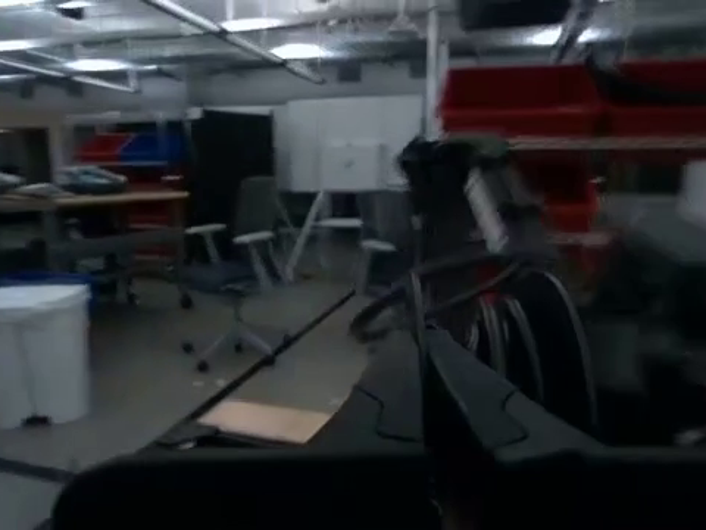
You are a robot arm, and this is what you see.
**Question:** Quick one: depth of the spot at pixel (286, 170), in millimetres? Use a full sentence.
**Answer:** Measured from the camera, the spot at pixel (286, 170) is 4957 millimetres away.

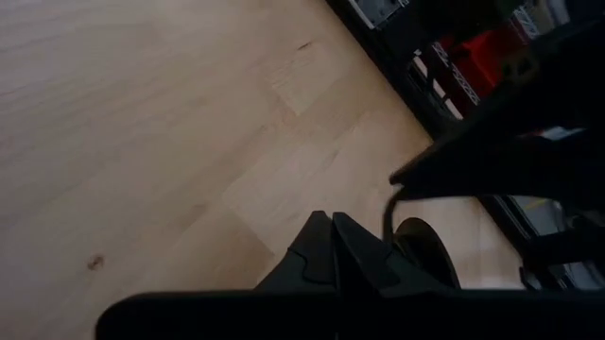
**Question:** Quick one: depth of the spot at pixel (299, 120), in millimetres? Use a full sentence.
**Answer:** Measured from the camera, the spot at pixel (299, 120) is 233 millimetres away.

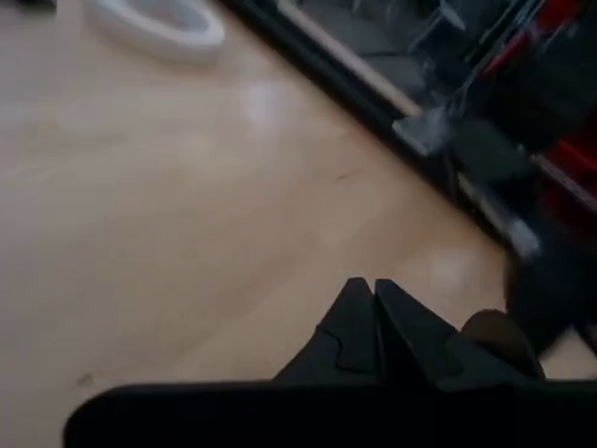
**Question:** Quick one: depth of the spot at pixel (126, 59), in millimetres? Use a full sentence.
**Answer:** Measured from the camera, the spot at pixel (126, 59) is 320 millimetres away.

